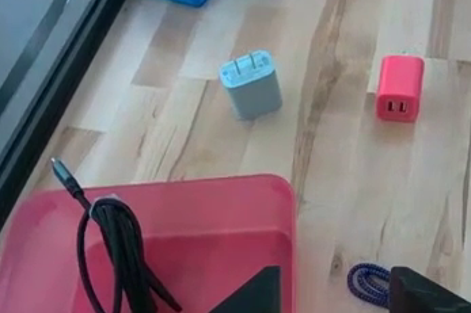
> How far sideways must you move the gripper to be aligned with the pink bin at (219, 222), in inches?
Around 2.7 inches left.
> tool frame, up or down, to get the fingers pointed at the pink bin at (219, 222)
Shift down.
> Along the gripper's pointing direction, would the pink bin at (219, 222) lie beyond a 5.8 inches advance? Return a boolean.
true
